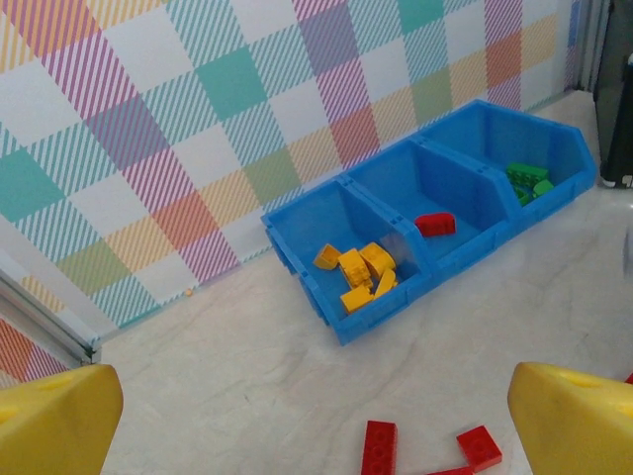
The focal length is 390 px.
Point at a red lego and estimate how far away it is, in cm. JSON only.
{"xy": [381, 434], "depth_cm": 42.2}
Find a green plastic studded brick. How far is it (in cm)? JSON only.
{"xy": [524, 175], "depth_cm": 64.1}
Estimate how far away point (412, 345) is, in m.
0.514
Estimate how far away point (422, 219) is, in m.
0.634
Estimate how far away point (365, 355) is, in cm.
52.5
